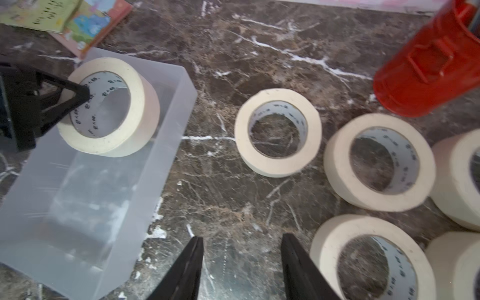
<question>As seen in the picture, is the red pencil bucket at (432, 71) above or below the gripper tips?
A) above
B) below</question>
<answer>A</answer>
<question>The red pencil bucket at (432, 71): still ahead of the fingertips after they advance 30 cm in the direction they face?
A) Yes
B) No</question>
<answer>B</answer>
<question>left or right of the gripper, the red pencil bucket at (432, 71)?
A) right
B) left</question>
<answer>A</answer>
